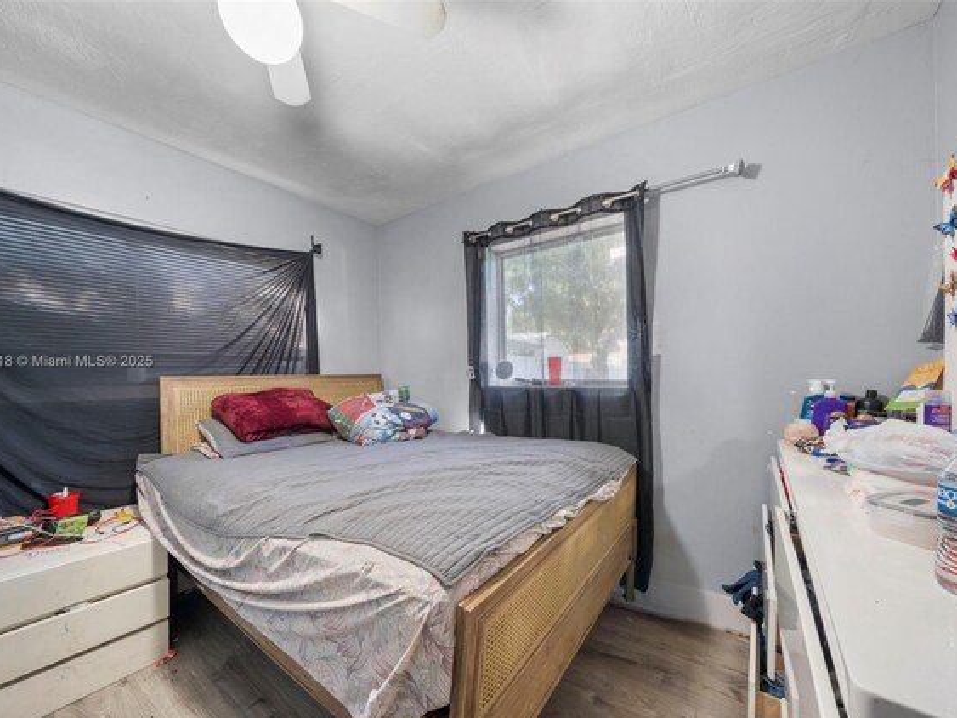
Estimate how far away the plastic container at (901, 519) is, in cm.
63.3
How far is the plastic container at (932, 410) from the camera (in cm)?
105.5
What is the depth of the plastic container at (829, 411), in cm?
142.6
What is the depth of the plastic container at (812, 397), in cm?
151.7
